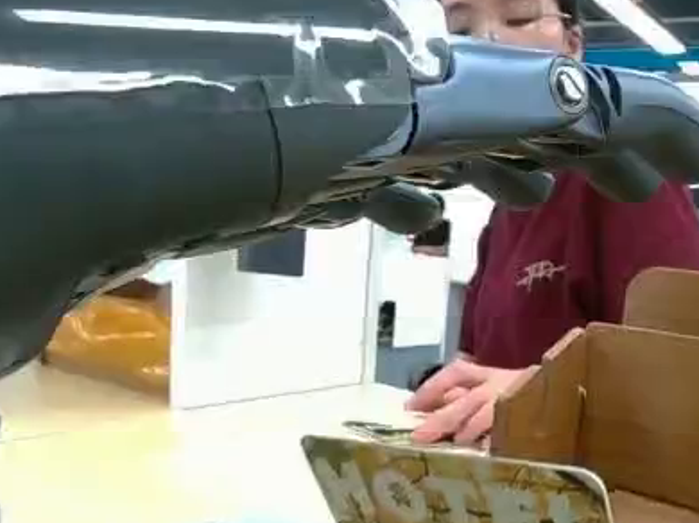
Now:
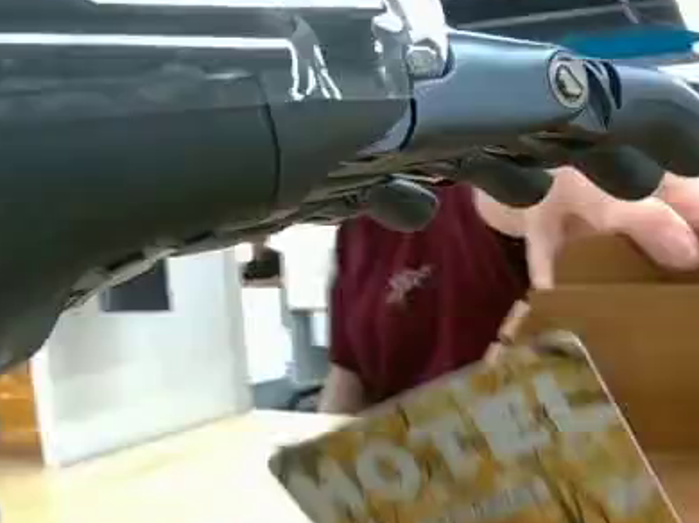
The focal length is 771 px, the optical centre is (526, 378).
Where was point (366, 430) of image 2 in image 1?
moved
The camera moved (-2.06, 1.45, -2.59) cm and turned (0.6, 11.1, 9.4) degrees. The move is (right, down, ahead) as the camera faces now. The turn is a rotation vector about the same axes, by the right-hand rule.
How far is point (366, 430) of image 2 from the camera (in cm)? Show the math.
Match in image 1: it moved, so can't triangulate
Depth ~ 10.8 cm
